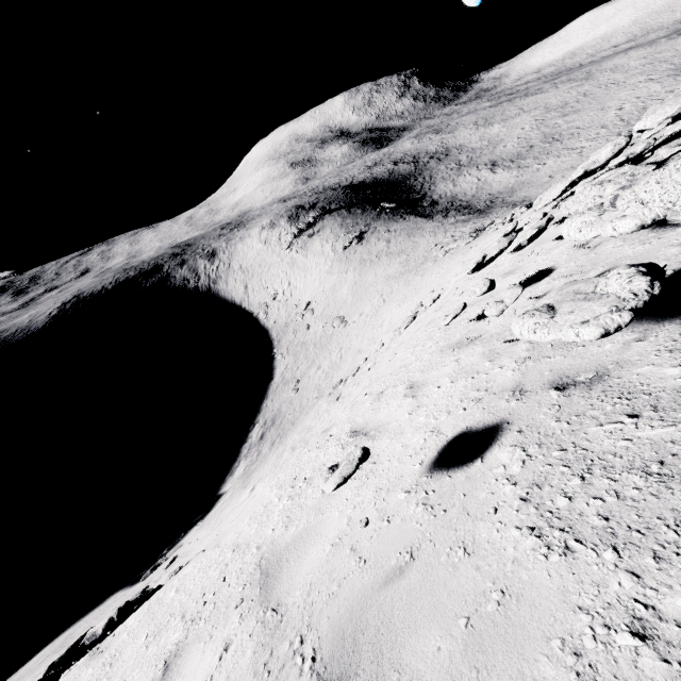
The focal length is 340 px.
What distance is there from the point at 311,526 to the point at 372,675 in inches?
74.7

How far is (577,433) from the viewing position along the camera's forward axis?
2.24 meters

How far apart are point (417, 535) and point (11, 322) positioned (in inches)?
3712

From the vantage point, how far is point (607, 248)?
4828 millimetres

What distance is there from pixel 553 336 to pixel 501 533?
54.6 inches

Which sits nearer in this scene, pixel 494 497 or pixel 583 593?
pixel 583 593

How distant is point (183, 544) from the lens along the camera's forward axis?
20781 millimetres

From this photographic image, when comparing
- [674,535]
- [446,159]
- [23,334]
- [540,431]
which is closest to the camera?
[674,535]

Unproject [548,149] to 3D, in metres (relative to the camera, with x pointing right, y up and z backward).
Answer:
(34.71, 31.87, -56.81)

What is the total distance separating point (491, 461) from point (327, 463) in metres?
2.79

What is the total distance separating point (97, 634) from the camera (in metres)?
6.84

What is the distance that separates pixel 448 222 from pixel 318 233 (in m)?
24.1

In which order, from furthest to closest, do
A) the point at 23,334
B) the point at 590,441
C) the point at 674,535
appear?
the point at 23,334, the point at 590,441, the point at 674,535

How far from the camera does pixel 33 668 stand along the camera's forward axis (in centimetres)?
1512

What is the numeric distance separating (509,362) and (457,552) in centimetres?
237

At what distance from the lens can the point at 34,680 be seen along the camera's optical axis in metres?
12.8

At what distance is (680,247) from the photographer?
344cm

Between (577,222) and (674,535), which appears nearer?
(674,535)

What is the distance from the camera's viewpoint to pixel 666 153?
4.83m

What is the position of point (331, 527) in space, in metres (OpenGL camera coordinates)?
(-0.09, -1.79, -3.27)

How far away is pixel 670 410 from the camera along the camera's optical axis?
1.92 m

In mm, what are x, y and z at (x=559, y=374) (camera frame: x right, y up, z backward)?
(1904, -292, -2965)

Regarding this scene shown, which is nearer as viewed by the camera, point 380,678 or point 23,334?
point 380,678
